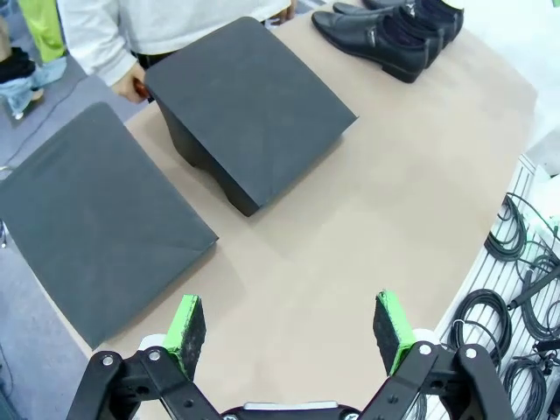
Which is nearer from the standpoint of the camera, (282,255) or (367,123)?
(282,255)

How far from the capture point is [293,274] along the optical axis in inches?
16.86

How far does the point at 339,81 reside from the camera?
1.865ft

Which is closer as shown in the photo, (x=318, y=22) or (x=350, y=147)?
(x=350, y=147)

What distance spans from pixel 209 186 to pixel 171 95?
145 millimetres

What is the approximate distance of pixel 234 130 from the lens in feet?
1.334

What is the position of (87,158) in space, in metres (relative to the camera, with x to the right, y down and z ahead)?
(-0.241, -0.067, 0.345)

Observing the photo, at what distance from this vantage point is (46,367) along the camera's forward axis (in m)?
1.015

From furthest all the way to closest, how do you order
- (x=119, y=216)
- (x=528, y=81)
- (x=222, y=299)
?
(x=528, y=81) > (x=222, y=299) > (x=119, y=216)

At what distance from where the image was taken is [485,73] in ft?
2.147

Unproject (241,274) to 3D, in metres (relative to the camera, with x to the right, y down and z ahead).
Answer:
(-0.051, 0.084, 0.422)

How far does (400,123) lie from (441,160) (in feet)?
0.336

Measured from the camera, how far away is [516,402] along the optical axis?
48.2 cm

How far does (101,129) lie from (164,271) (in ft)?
0.657

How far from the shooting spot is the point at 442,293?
1.422 ft

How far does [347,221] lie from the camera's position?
1.520ft

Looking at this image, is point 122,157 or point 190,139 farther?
point 190,139

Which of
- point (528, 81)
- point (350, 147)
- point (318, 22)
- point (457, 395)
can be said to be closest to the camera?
point (457, 395)

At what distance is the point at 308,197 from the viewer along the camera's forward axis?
0.472 meters

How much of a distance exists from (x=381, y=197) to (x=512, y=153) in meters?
0.378

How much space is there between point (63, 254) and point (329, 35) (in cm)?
62.9

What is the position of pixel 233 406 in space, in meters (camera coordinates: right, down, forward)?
(-0.059, 0.252, 0.355)

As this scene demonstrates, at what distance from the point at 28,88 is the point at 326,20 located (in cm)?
197.9
